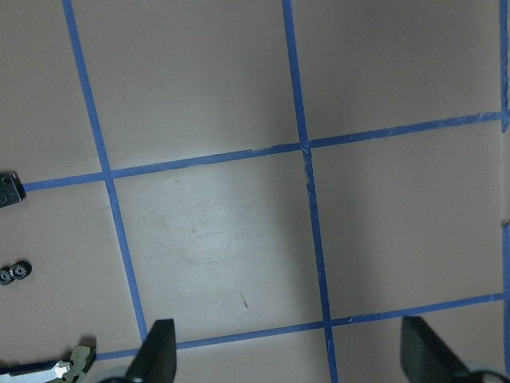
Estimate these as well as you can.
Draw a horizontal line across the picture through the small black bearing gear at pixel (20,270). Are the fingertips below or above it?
below

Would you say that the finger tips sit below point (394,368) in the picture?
no

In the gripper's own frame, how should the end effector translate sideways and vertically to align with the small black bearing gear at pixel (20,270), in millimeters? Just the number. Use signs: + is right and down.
(-311, 74)

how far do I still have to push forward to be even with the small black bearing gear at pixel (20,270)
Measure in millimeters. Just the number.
292

